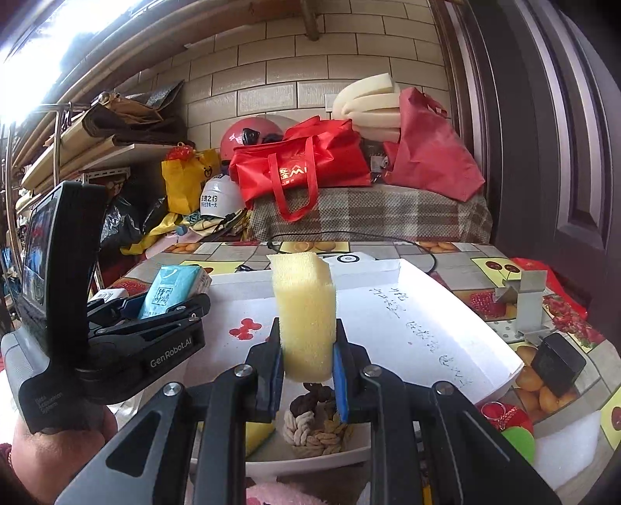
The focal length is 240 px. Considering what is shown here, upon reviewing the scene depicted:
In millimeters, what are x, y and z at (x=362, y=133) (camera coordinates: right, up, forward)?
(179, 423, 683)

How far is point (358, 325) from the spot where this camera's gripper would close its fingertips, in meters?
0.15

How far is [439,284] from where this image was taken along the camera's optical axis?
264 mm

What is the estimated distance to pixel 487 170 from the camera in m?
0.57

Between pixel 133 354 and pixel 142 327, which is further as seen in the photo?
pixel 142 327

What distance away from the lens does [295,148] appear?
0.62 meters

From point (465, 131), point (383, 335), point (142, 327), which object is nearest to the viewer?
point (142, 327)

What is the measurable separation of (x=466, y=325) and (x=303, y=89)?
3.350 feet

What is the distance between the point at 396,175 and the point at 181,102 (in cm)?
107.0

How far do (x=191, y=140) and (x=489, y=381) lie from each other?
1.28 meters

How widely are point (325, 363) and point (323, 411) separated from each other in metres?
0.08

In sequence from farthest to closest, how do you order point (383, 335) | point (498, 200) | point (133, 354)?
point (498, 200)
point (383, 335)
point (133, 354)

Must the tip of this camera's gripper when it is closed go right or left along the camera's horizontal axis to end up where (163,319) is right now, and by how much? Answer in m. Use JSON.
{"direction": "left", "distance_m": 0.090}

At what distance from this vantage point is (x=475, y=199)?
526 millimetres

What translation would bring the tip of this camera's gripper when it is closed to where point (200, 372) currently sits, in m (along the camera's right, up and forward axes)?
(-0.106, -0.070, 0.070)

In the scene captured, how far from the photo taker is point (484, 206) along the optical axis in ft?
1.74

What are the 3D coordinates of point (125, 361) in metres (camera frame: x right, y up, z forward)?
(-0.078, -0.042, 0.073)

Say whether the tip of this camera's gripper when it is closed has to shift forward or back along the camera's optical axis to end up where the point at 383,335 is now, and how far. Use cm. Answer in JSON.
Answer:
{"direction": "forward", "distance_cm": 11.6}

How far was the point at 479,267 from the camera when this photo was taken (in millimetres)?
385

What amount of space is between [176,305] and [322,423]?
0.434ft

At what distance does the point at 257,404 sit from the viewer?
0.214 feet

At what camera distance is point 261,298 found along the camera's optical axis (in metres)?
0.33

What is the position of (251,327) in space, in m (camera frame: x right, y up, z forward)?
(-0.065, -0.075, 0.267)

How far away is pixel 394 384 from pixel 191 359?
0.717 ft

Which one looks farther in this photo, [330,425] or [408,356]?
[408,356]

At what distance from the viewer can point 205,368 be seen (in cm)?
20.5

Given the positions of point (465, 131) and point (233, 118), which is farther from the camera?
point (233, 118)
